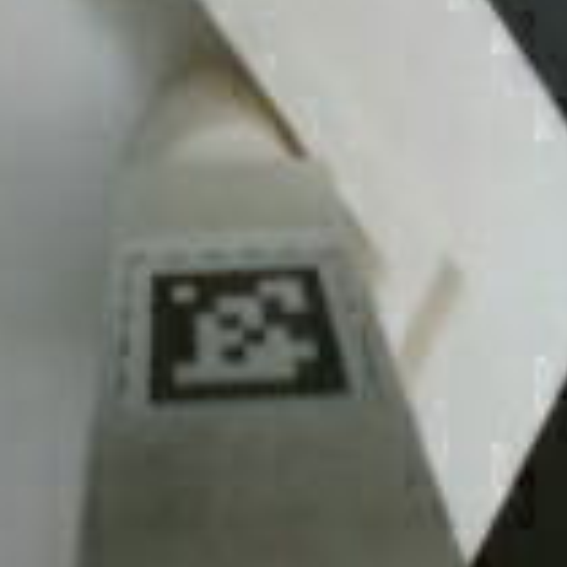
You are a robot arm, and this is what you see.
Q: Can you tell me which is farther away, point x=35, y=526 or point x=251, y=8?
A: point x=35, y=526
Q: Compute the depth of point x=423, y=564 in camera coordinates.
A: 6.3 centimetres
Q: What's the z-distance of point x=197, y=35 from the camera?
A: 14.7 centimetres
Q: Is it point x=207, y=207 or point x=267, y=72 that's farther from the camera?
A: point x=267, y=72
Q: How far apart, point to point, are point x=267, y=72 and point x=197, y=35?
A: 2.7 centimetres
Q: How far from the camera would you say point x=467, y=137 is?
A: 13.1 centimetres
